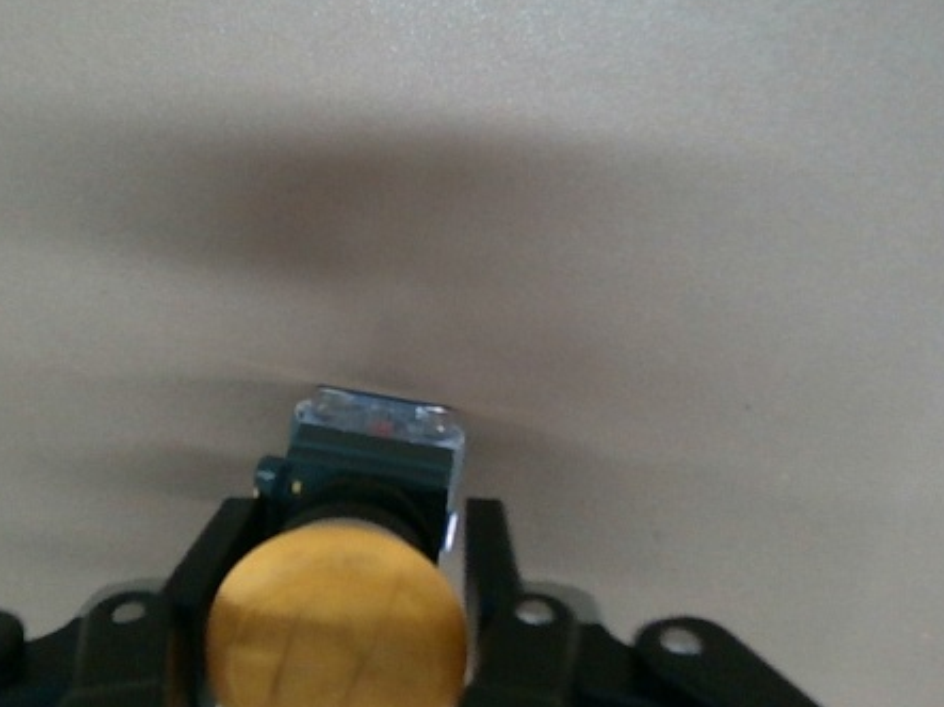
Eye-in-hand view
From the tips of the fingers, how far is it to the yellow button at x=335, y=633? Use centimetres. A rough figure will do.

5 centimetres from the fingertips.

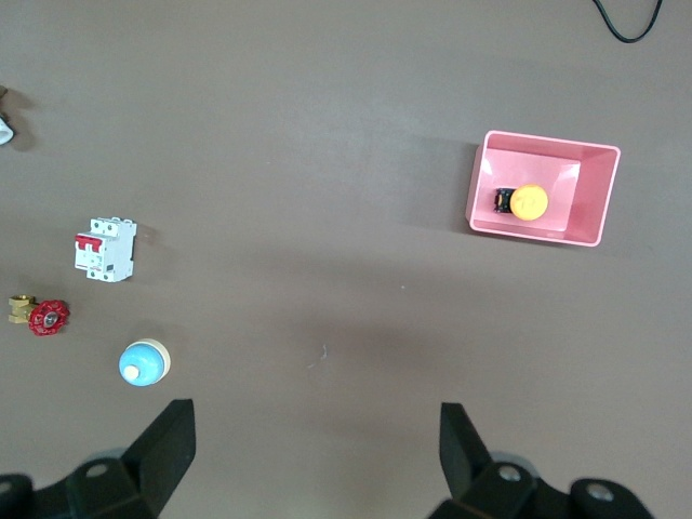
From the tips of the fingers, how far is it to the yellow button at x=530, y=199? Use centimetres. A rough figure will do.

37 centimetres from the fingertips.

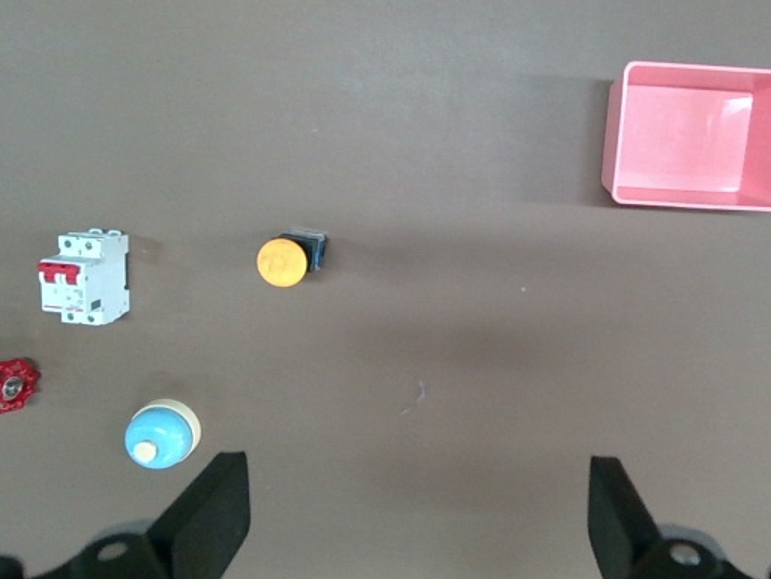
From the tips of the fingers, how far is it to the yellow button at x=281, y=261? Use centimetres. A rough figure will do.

33 centimetres from the fingertips.

